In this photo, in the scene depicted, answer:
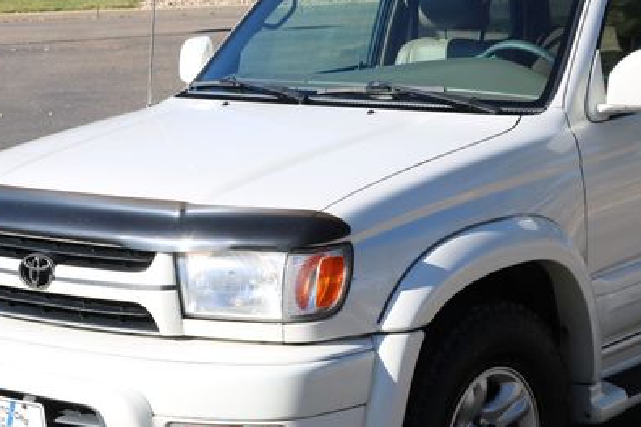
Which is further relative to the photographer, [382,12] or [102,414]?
[382,12]

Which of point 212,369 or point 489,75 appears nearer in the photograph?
point 212,369

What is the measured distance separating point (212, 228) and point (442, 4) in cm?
182

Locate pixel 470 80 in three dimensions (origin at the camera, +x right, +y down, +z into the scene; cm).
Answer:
(49, -44, 535)

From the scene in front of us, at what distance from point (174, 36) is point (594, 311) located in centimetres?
1715

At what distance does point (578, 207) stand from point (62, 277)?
1571mm

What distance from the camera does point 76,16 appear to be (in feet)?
80.2

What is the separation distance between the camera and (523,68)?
17.4 feet

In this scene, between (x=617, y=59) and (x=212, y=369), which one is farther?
(x=617, y=59)

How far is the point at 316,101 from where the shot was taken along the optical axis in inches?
214

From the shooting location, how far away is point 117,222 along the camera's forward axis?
14.3 ft

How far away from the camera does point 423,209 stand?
4.47 metres

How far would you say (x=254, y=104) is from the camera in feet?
18.3

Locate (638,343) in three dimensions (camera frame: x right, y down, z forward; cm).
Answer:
(105, 43, 535)

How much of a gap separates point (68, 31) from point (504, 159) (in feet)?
60.6

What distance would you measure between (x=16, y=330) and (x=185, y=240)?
619 millimetres

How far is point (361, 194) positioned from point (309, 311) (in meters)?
0.37

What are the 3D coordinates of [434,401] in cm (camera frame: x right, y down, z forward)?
(31, 51, 440)

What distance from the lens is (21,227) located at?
4.54 m

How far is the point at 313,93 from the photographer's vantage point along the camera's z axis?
5.51m

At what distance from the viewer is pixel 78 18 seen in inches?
960
